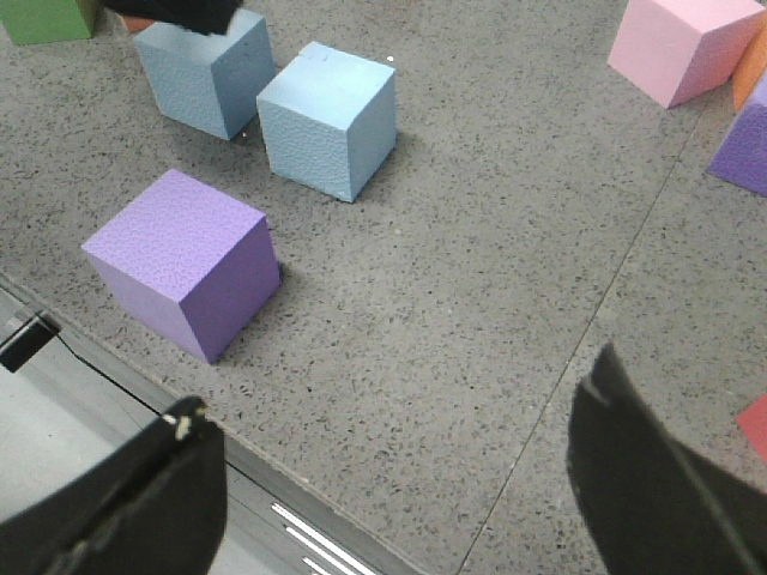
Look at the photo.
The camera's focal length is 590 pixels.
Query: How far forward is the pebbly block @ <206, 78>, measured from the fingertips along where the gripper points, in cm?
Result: around 28.0 centimetres
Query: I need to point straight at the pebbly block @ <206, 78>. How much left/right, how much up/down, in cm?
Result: 11.0 centimetres left and 5.5 centimetres up
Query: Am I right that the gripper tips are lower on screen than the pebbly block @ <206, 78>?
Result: yes
